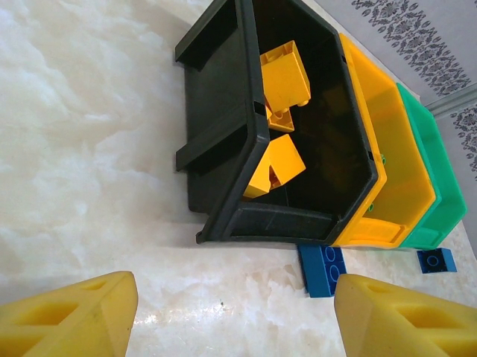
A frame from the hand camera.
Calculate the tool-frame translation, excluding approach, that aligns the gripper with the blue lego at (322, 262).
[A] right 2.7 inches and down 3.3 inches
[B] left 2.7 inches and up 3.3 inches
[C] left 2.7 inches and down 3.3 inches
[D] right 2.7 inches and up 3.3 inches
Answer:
[A] right 2.7 inches and down 3.3 inches
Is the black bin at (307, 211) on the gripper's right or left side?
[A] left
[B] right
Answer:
[B] right
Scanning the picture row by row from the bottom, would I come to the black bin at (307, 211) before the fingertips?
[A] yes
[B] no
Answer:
[B] no
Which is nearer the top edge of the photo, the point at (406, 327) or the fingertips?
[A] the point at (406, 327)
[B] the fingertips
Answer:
[B] the fingertips
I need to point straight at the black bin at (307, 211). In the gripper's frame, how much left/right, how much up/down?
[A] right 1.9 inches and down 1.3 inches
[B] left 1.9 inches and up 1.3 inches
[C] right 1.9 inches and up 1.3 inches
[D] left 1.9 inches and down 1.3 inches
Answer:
[A] right 1.9 inches and down 1.3 inches
